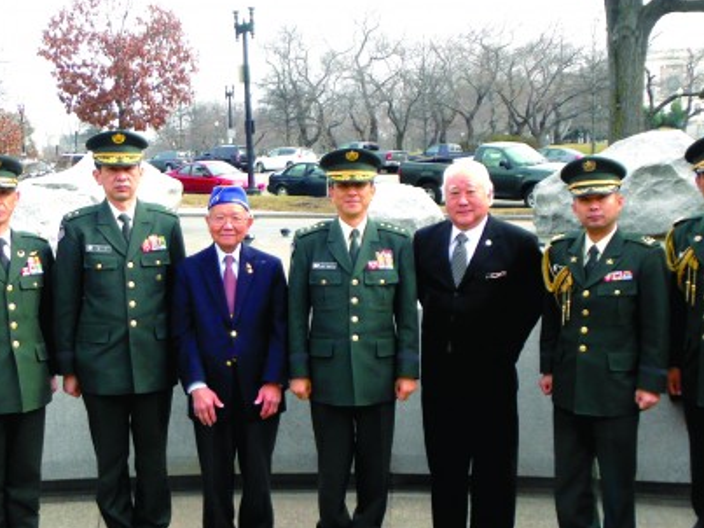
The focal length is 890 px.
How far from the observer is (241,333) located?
383cm

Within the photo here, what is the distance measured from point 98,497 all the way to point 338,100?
205 ft

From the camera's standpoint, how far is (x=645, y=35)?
18845mm

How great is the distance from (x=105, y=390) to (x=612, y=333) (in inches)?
84.5

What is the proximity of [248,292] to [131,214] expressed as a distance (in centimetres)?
63

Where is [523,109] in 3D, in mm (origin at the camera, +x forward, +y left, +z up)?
(65855, -12402, 11200)

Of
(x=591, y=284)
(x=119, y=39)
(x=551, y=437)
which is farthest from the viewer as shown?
(x=119, y=39)

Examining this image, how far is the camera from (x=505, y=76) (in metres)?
61.1

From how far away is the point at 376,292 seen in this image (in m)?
3.85

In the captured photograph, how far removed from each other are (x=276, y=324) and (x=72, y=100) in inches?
1383

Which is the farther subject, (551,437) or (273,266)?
(551,437)

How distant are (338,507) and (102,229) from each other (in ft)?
5.23

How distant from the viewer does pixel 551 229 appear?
12.7 m

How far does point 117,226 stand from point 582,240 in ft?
6.54

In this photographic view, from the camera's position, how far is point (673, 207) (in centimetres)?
1178

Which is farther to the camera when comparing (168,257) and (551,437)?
(551,437)

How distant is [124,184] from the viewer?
3859 mm

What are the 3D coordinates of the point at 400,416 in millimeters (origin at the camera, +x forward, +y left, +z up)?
(4783, -262, -823)

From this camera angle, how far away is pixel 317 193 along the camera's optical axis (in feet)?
88.0

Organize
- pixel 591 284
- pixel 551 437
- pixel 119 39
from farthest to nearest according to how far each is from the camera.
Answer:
1. pixel 119 39
2. pixel 551 437
3. pixel 591 284

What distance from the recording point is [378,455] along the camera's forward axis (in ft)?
12.9

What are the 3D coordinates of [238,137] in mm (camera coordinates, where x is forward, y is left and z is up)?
(73268, 9323, 10357)

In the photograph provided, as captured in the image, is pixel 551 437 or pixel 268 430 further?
pixel 551 437
